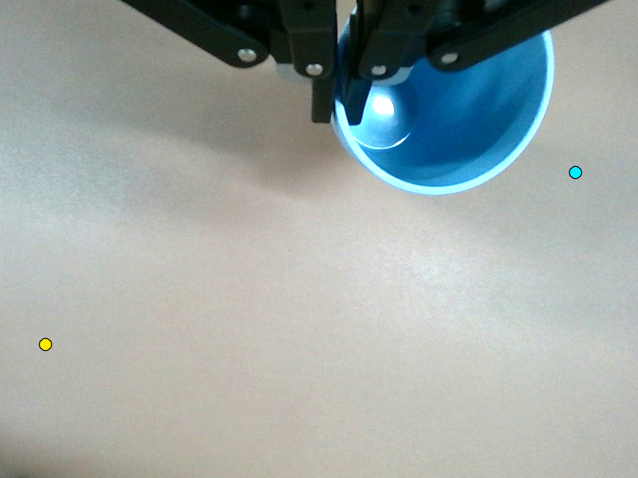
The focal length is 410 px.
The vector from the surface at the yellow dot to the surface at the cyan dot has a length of 42.3 centimetres.
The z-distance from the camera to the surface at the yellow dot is 28.9 centimetres.
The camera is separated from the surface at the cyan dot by 32.0 centimetres.
